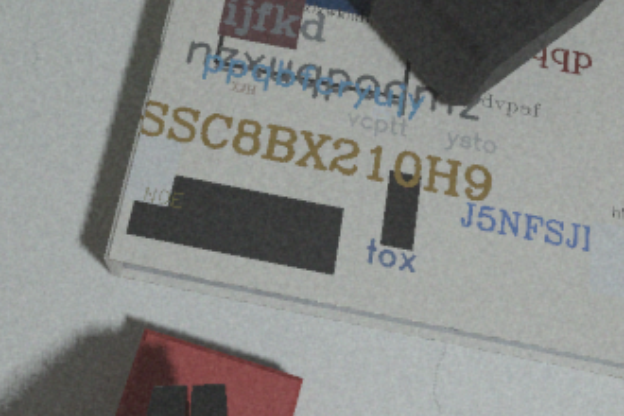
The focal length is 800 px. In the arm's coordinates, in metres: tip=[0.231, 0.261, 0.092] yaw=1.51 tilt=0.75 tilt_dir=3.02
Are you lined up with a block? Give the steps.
Block: at (248, 396)
Spot straight below the gripper: (192, 404)
Error right in the picture: about 0.012 m
Error up in the picture: about 0.002 m
Picture right, in the arm's axes = (cos(yaw), sin(yaw)) = (cos(1.51), sin(1.51)) = (0.061, 0.998)
Picture up, in the arm's axes = (-sin(yaw), cos(yaw)) = (-0.998, 0.061)
Move = error right * picture right + error up * picture up = 0.012 * (0.061, 0.998) + 0.002 * (-0.998, 0.061) = (-0.001, 0.012) m
Target = tip + move = (0.231, 0.261) + (-0.001, 0.012) = (0.230, 0.273) m
Distance to move = sqrt((-0.001)^2 + 0.012^2) = 0.012 m
Lined up (within 0.02 m)? 0.012 < 0.02, so yes
